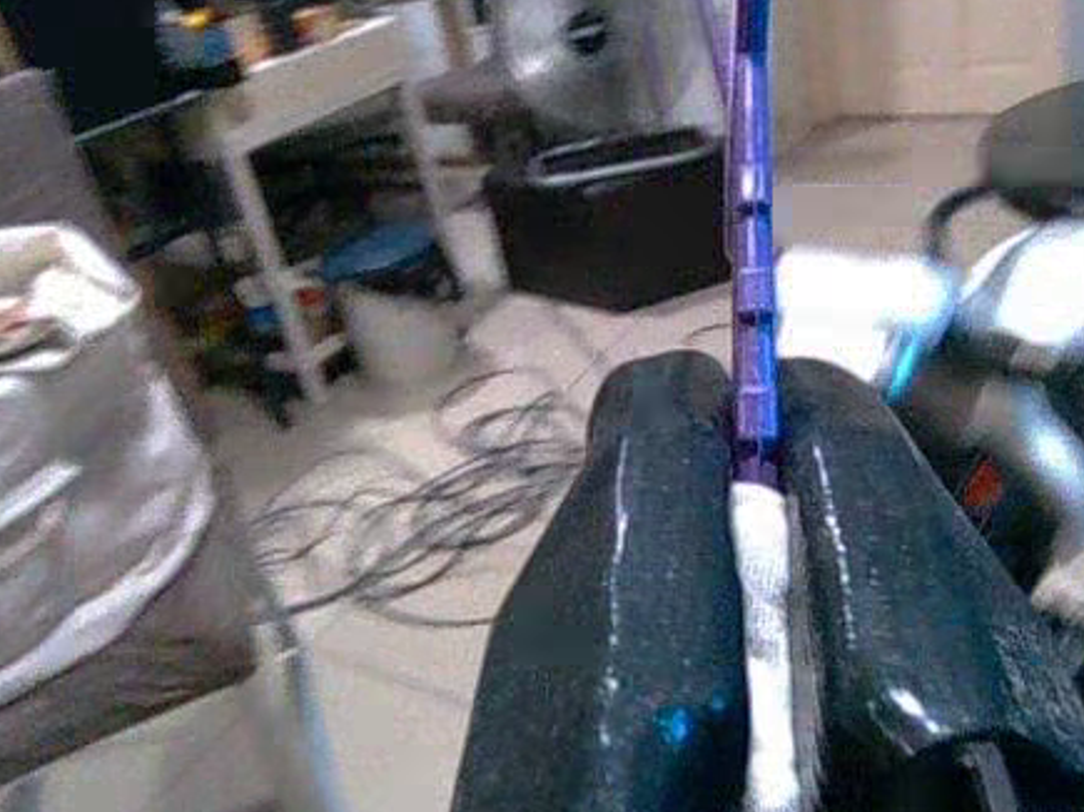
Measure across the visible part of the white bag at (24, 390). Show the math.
True size ≈ 42.6 cm
Opposite edges: (24, 227), (24, 691)
Size in pixels = 691 − 227 = 464 px
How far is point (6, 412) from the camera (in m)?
0.807
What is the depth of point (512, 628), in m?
0.064
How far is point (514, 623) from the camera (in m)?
0.065
